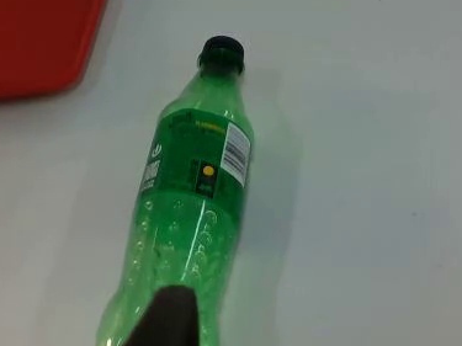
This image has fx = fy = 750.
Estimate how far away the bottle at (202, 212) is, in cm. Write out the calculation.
Actual size ≈ 5.8 cm
Edge pixels: (138, 198), (240, 221)
Size in pixels = √((240 - 138)² + (221 - 198)²) = 105 px
Distance from the camera = focal length · actual size / size in pixels = 750 · 5.8 / 105 = 41.4 cm
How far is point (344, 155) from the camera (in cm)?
49.0
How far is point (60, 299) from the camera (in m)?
0.433
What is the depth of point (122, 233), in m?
0.459
